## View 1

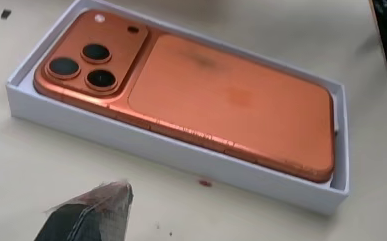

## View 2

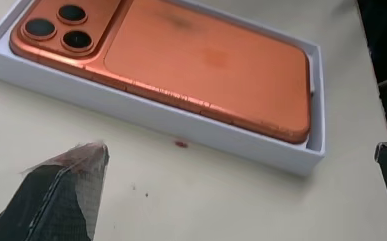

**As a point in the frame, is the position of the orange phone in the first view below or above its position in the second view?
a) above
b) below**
b

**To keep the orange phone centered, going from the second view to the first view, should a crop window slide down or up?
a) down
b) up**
a

